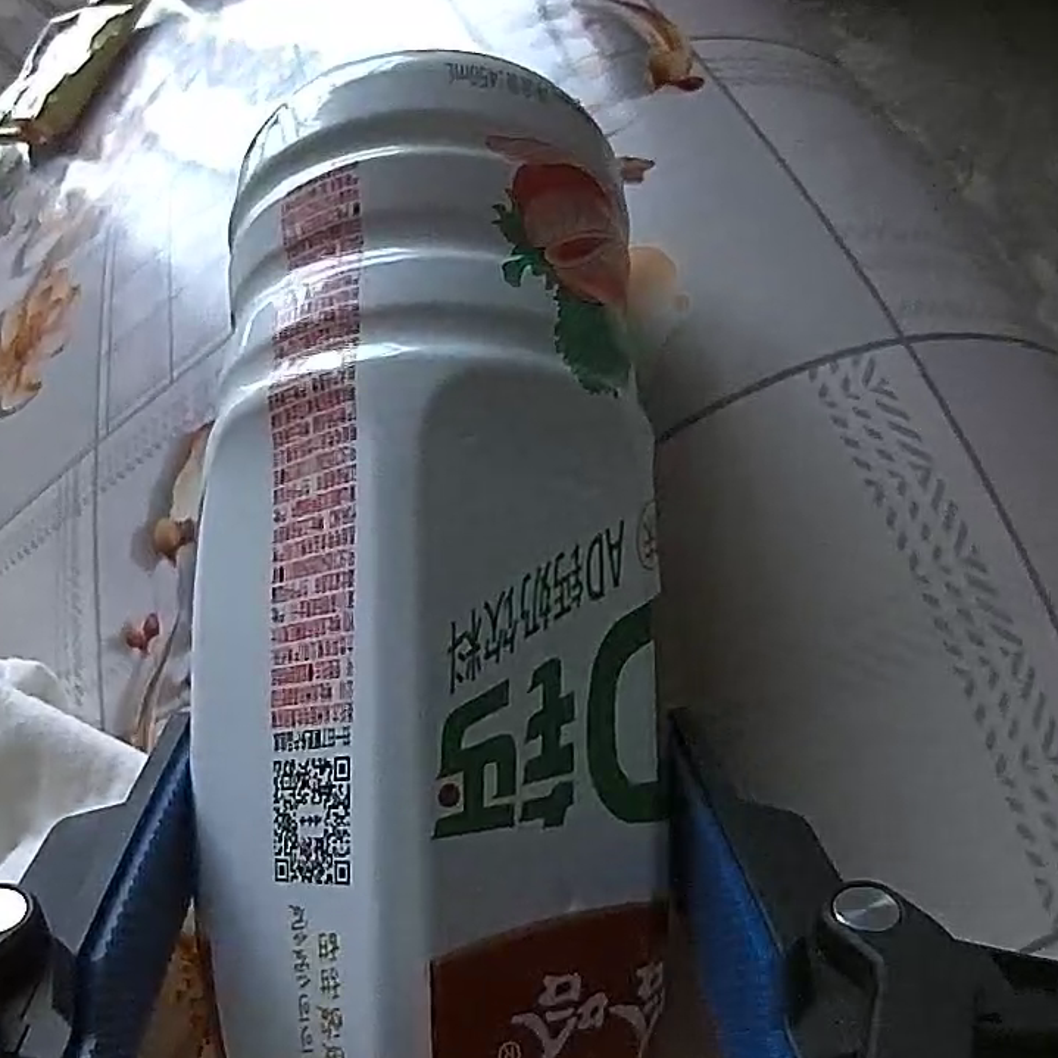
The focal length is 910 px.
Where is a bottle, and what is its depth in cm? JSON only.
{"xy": [415, 636], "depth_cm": 9.1}
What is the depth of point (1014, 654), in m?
0.113
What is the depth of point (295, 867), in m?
0.089
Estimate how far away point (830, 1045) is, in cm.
6.4
